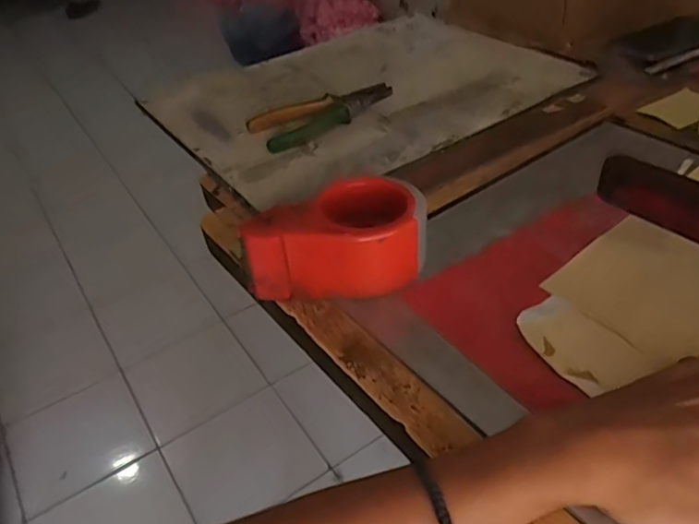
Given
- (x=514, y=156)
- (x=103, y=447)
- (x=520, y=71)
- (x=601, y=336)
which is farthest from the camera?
(x=103, y=447)

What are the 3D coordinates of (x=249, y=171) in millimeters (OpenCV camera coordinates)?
(-102, -93, 609)

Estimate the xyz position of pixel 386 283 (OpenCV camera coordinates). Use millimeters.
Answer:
(29, 17, 455)

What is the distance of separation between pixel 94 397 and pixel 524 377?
1.350 meters

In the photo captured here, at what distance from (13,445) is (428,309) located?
1380mm

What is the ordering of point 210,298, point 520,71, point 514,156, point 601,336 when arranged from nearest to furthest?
point 601,336
point 514,156
point 520,71
point 210,298

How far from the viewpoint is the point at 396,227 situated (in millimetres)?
426

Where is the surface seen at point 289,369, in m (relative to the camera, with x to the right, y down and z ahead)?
(-0.154, 0.277, 1.524)

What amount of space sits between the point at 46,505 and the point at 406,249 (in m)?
1.320

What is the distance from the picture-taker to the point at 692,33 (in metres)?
0.802

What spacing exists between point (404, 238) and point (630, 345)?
173 mm

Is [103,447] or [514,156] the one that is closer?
[514,156]

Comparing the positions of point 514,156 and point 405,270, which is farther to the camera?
point 514,156

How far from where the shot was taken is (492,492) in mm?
296

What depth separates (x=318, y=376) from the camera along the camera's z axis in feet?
4.990

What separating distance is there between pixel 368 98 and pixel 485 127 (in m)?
0.146

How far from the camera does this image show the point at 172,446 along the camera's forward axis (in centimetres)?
142.7

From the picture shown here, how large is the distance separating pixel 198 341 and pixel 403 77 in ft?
3.702

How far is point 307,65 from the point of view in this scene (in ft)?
2.818

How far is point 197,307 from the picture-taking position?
1.740 meters

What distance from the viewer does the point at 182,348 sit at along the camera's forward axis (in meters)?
1.632

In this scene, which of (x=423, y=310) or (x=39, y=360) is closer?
(x=423, y=310)

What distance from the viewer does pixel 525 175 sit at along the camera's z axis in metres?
0.576
